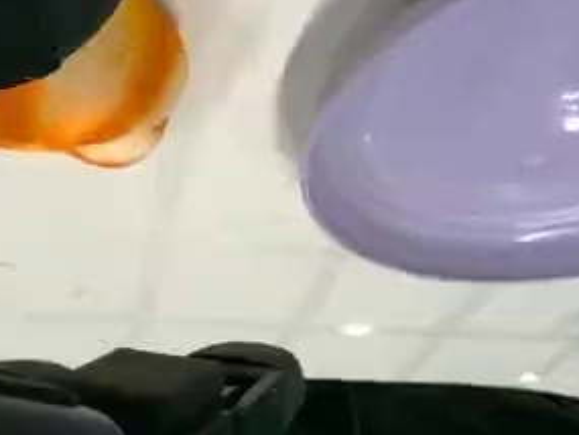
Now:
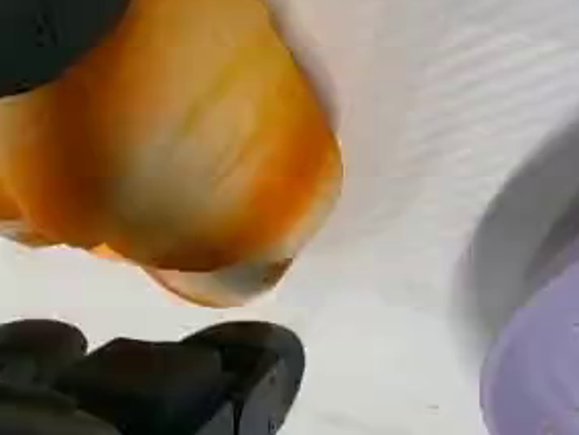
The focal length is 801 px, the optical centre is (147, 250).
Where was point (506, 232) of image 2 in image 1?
[299, 82]
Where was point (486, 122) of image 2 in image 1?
[270, 13]
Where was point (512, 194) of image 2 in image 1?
[297, 56]
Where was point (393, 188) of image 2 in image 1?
[220, 65]
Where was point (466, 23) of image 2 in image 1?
out of view
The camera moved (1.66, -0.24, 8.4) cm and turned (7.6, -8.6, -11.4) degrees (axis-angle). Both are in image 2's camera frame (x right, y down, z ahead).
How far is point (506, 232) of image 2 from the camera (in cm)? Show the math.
In image 1: (299, 82)
Lens distortion: small
Corrected for the turn = (299, 82) rotated by (-7.6, 8.6, 11.4) degrees = (445, 231)
Parallax in x = 445 - 506 = -61 px
Pixels from centre = 445 - 147 = 298 px
Depth = (focal length × move right - pixels from centre × move ahead) / parallax = (801 × 1.66 - 298 × 8.4) / (-61) = (1329.66 - 2503.2) / (-61) = -1173.54 / (-61) = 19.2 cm
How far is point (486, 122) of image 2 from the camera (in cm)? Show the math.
In image 1: (270, 13)
Lens distortion: small
Corrected for the turn = (270, 13) rotated by (-7.6, 8.6, 11.4) degrees = (426, 158)
Parallax in x = 426 - 486 = -60 px
Pixels from centre = 426 - 147 = 279 px
Depth = (focal length × move right - pixels from centre × move ahead) / parallax = (801 × 1.66 - 279 × 8.4) / (-60) = (1329.66 - 2343.6) / (-60) = -1013.94 / (-60) = 16.9 cm
